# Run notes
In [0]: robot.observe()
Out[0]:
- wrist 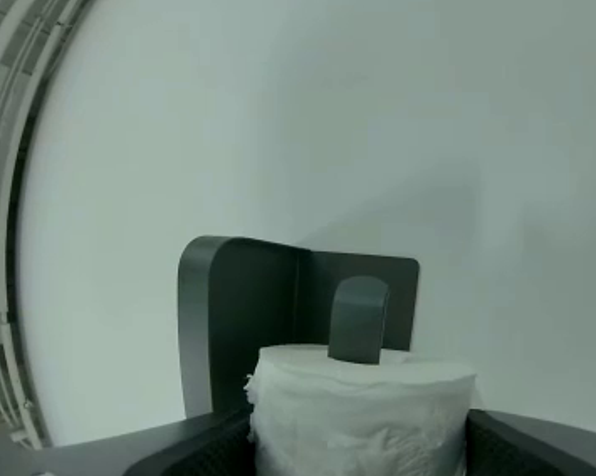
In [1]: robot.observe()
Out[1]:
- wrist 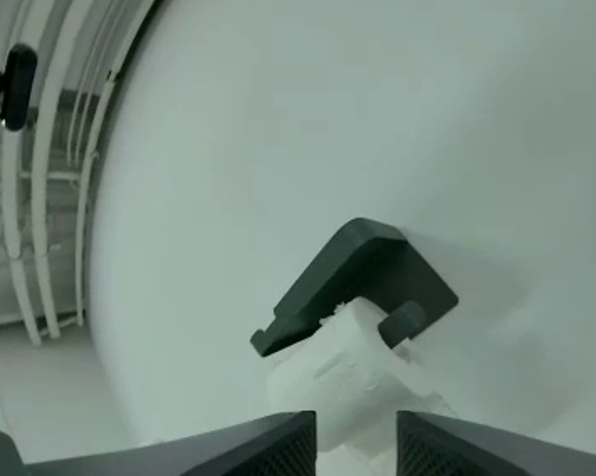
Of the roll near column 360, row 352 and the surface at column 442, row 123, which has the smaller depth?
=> The roll near column 360, row 352, I think.
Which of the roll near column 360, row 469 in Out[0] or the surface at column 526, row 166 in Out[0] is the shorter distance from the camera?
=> Should be the roll near column 360, row 469 in Out[0].
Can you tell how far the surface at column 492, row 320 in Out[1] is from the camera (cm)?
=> Roughly 17.0 centimeters.
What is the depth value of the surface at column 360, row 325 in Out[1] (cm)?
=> It's roughly 15.0 centimeters from the lens.
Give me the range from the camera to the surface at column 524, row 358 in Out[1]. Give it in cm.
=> It's about 14.7 centimeters away.
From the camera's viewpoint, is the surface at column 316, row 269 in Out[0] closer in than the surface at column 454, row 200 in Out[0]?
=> Nope.
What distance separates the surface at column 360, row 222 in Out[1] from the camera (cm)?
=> Maybe 16.9 centimeters.
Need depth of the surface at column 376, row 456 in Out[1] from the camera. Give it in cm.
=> Roughly 13.2 centimeters.
